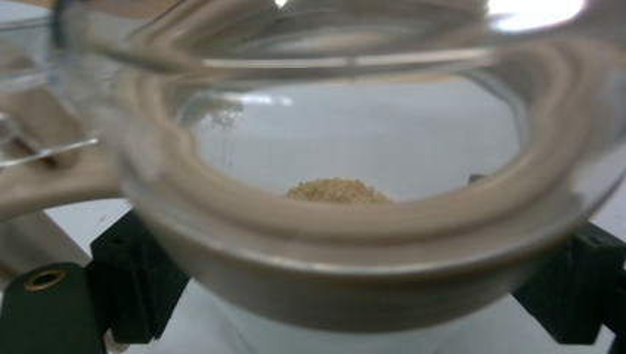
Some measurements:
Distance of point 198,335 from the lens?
11.5 cm.
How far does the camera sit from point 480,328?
10.8 cm.
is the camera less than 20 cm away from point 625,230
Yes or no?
Yes.
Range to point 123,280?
6.4 cm.
